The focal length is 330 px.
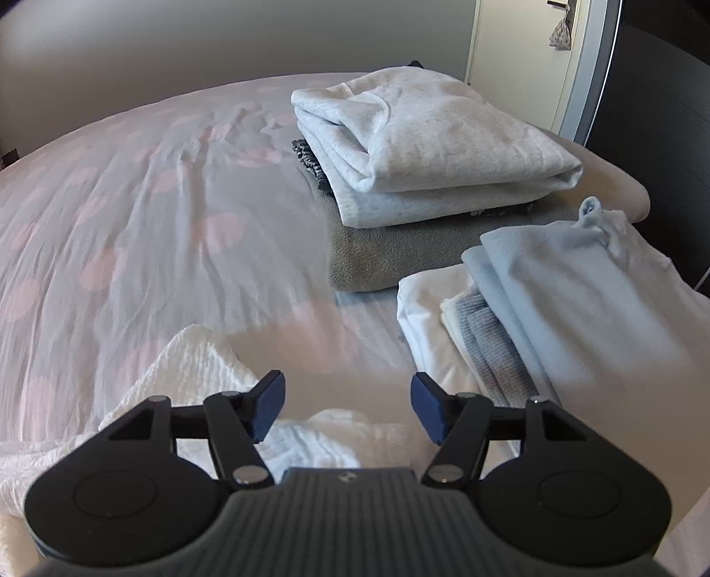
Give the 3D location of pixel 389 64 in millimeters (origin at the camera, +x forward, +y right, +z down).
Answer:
(1610, 234, -1390)

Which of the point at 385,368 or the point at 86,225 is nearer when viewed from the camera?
the point at 385,368

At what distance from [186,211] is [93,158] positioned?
0.436 meters

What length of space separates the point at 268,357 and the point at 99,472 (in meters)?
0.211

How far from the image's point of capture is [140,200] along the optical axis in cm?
40.0

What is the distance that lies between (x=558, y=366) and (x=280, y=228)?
0.306 m

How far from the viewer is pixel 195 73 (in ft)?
4.314

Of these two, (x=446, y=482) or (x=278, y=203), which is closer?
(x=446, y=482)

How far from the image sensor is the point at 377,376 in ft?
0.819

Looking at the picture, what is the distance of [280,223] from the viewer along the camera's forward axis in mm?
365

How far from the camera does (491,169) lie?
9.71 inches

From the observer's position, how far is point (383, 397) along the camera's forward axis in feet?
0.781

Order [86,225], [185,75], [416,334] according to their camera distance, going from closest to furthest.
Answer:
1. [416,334]
2. [86,225]
3. [185,75]

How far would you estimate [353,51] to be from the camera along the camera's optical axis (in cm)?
149.7

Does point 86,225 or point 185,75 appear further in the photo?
point 185,75

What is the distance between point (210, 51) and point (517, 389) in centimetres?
190.8

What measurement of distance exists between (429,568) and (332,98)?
0.374 metres

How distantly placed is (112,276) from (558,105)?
6.019ft

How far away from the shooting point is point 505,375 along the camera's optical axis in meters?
0.168

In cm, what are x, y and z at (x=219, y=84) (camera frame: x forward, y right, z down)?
(141.5, -69.4, -114.3)

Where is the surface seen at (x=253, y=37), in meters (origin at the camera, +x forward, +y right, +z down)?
(1.282, -0.500, -1.358)

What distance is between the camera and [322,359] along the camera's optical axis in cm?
25.7

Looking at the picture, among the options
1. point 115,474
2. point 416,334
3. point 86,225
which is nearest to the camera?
point 115,474
